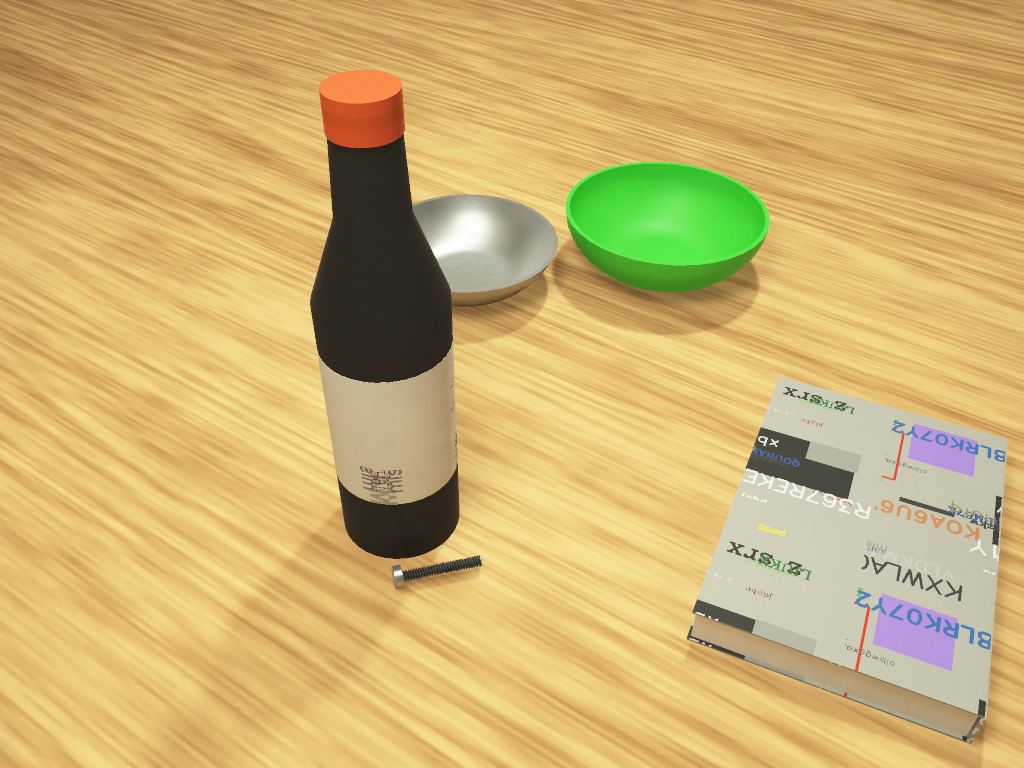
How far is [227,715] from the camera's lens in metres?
0.406

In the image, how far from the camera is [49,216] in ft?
2.353

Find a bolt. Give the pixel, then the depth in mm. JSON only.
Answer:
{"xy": [432, 570], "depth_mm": 456}

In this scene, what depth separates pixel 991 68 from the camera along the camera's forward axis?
954 millimetres

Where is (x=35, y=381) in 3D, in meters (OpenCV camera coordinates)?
(-0.287, -0.002, 0.571)

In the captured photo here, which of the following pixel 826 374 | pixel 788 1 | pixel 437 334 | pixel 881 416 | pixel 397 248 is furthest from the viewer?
pixel 788 1

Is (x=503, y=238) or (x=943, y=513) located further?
(x=503, y=238)

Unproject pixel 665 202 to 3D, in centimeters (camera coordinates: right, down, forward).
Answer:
(11.4, -13.5, 70.6)

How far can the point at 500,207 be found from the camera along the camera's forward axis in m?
0.679

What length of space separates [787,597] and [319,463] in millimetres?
254

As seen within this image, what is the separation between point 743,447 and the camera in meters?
0.534

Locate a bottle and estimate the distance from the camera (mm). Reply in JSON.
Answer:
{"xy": [383, 331], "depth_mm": 380}

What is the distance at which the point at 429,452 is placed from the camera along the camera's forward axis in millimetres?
432

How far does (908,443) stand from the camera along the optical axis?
50.7cm

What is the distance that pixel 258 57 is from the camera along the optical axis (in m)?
0.956

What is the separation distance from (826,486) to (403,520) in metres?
0.215

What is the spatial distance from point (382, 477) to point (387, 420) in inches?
1.41

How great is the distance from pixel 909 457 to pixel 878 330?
0.143m

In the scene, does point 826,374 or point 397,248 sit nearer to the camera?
point 397,248
